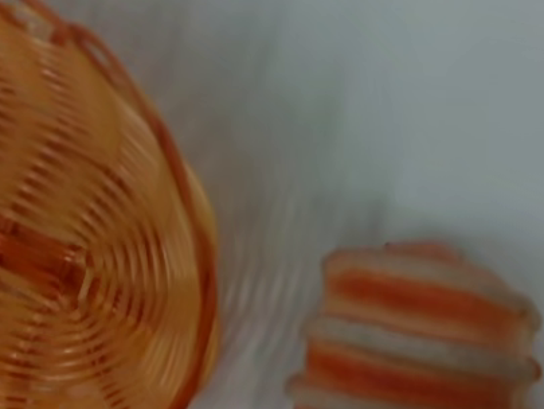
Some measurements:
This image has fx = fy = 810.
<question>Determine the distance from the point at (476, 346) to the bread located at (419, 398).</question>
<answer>1.8 cm</answer>
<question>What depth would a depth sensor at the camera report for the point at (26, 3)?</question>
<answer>22.2 cm</answer>
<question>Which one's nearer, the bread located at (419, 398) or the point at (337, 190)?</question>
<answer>the bread located at (419, 398)</answer>
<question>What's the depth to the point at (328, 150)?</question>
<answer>23.7 cm</answer>
